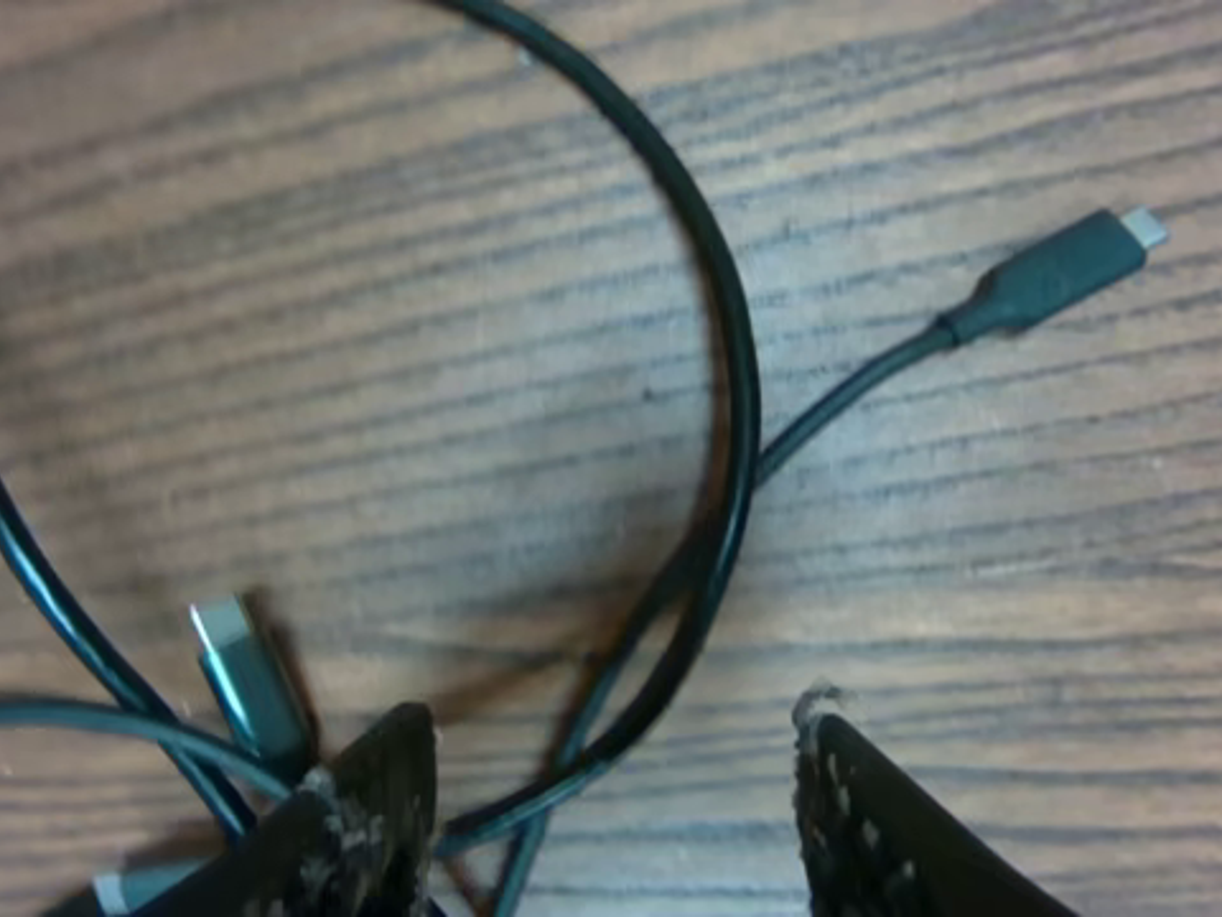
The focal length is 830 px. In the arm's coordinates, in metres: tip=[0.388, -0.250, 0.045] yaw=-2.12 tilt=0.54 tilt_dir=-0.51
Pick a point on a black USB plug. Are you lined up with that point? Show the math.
Black USB plug: at (1080, 258)
Where the gripper would land: (630, 679)
Gap right in the picture ≈ 0.076 m
Gap up in the picture ≈ 0.071 m
Picture right, in the arm's axes = (cos(yaw), sin(yaw)) = (cos(-2.12), sin(-2.12)) = (-0.522, -0.853)
Picture up, in the arm's axes = (-sin(yaw), cos(yaw)) = (0.853, -0.522)
Move = gap right * picture right + gap up * picture up = 0.076 * (-0.522, -0.853) + 0.071 * (0.853, -0.522) = (0.021, -0.102) m
Target = tip + move = (0.388, -0.250) + (0.021, -0.102) = (0.409, -0.352) m
Distance to move = sqrt(0.021^2 + (-0.102)^2) = 0.104 m
Lined up (within 0.02 m)? 0.104 >= 0.02, so no
